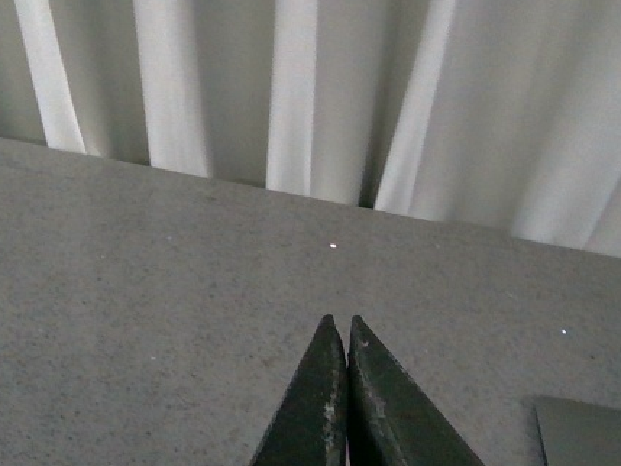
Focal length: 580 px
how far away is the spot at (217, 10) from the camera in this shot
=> 0.562 m
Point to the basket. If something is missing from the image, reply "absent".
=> absent
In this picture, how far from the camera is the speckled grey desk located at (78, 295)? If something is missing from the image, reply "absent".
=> 0.496 m
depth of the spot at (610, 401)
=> 0.463 m
